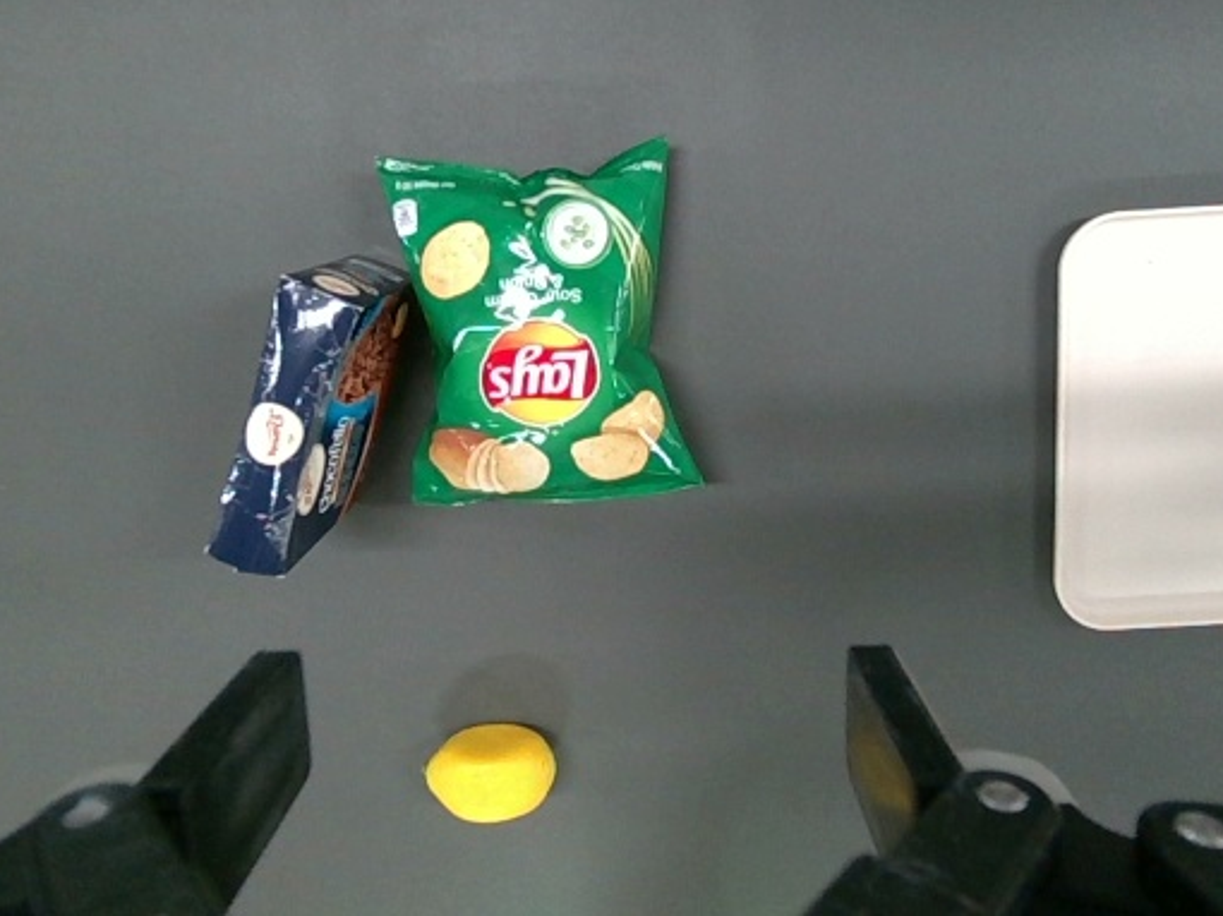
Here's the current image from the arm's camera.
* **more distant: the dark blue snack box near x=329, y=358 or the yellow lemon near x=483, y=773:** the yellow lemon
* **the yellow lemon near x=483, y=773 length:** 79 mm
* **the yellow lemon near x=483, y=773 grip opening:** 55 mm
